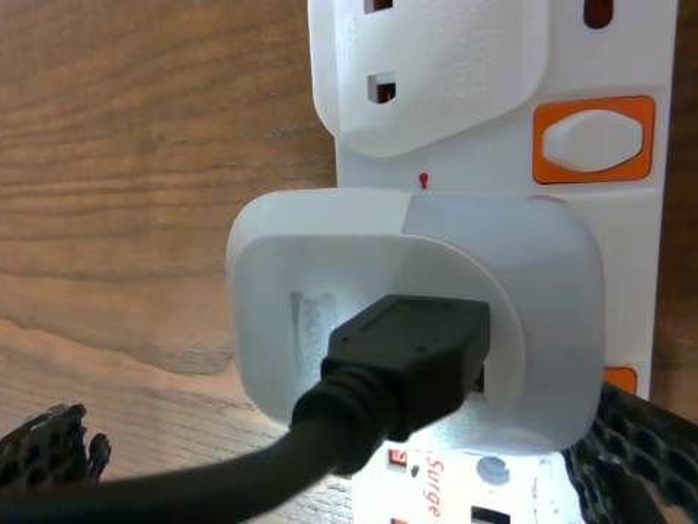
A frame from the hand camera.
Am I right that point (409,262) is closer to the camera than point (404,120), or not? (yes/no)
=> Yes.
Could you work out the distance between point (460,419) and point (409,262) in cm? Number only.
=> 2.8
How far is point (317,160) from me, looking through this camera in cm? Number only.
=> 14.3
